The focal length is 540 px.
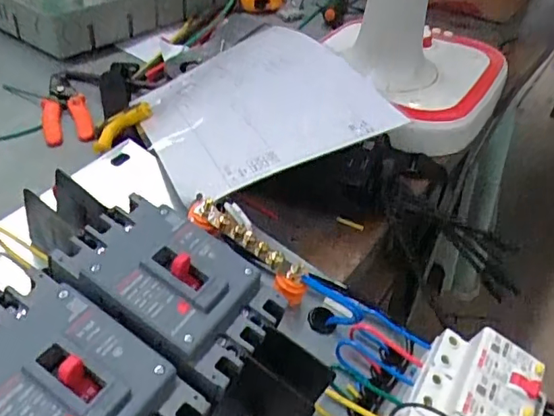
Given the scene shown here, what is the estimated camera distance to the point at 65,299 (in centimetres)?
29.6

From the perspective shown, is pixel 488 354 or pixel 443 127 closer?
pixel 488 354

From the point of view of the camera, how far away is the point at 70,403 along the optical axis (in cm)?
25.8

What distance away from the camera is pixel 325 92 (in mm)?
519

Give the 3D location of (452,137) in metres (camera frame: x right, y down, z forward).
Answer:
(0.202, -0.081, 0.617)

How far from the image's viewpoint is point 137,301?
305 millimetres

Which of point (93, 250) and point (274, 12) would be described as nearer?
point (93, 250)

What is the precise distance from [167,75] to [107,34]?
15.2cm

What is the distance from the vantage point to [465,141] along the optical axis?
2.079 ft

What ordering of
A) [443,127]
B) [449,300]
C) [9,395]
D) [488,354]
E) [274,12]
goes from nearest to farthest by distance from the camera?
[9,395] < [488,354] < [443,127] < [274,12] < [449,300]

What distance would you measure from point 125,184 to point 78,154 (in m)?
0.143

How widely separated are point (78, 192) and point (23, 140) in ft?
0.872

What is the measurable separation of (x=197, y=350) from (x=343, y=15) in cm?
89.1

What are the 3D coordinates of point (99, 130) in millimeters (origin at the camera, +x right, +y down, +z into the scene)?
(-195, -85, 588)

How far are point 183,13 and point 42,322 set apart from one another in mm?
640

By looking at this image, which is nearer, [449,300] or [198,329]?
[198,329]

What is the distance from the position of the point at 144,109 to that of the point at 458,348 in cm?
38.4

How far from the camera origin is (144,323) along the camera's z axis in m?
0.299

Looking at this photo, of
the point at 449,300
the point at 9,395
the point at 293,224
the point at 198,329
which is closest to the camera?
the point at 9,395

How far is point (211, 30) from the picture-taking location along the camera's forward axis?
2.654 ft

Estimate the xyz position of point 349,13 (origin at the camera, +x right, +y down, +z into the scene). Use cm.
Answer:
(14.1, -37.7, 103.8)

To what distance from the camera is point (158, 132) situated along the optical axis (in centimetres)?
52.3

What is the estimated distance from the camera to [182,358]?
0.295 metres
